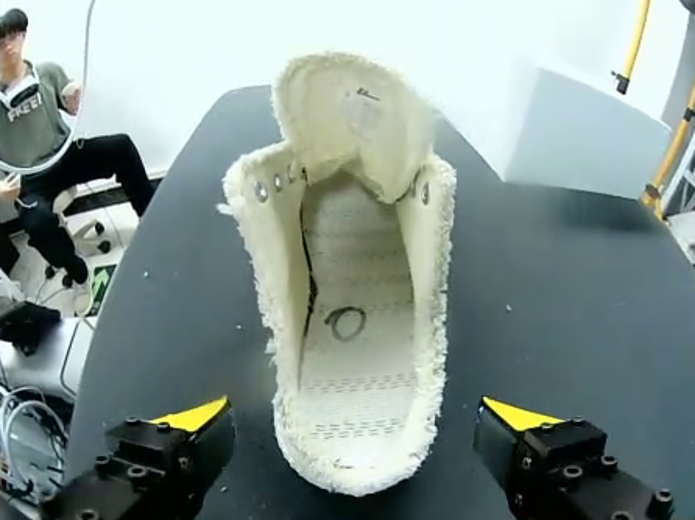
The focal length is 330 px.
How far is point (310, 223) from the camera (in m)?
0.246
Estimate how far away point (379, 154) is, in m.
0.172
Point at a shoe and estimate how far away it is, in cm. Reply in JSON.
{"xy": [349, 343], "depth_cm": 18.2}
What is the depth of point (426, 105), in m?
0.128
